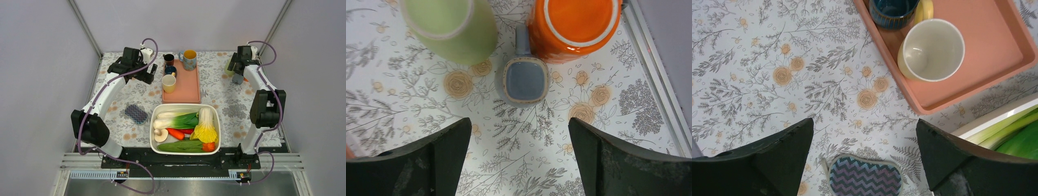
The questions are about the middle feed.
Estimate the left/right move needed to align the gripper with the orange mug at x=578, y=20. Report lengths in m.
0.055 metres to the right
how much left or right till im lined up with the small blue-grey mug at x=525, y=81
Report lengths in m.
0.005 metres to the right
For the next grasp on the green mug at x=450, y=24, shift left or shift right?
left
